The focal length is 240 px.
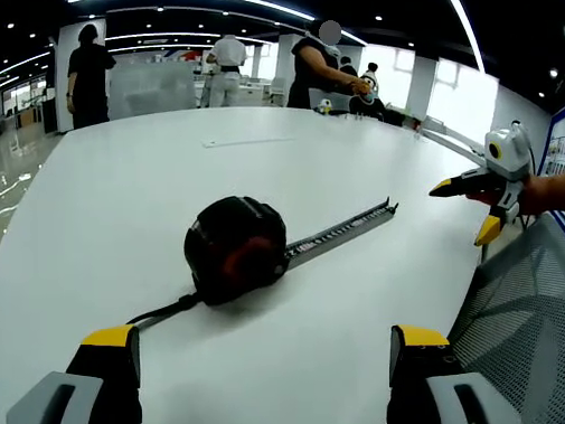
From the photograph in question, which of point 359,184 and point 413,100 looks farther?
point 413,100

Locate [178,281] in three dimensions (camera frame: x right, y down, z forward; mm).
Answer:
(-99, 66, 204)

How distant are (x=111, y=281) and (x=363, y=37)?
6.779 metres

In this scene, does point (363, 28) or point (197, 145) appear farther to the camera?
point (363, 28)

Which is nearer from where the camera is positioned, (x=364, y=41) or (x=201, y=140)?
(x=201, y=140)

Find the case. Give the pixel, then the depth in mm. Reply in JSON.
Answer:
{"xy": [236, 246], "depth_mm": 161}

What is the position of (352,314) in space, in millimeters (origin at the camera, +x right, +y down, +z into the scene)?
(67, 96, 201)

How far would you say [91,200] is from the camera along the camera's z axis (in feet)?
0.940

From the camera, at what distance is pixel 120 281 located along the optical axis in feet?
0.609

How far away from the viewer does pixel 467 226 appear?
39.8 cm

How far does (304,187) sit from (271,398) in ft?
1.111

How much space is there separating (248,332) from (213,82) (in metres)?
2.774

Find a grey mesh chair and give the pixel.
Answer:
(543, 330)

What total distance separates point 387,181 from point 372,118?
1.463 metres

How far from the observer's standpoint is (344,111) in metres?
1.394

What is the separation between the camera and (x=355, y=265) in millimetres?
261

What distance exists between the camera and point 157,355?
0.138m

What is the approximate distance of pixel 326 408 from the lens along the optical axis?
0.123 metres

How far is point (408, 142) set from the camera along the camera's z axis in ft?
3.689
